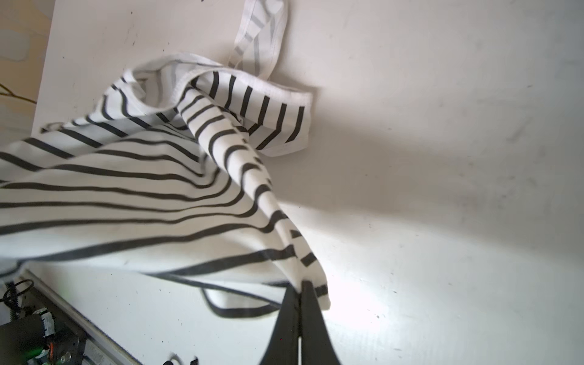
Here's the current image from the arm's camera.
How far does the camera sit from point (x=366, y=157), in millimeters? around 190 mm
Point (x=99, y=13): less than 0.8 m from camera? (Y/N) Y
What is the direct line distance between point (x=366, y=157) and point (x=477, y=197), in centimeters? around 8.8 cm
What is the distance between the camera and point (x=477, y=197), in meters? around 0.159 m
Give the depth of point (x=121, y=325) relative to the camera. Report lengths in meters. around 0.302 m
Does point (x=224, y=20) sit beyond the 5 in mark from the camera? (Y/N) Y
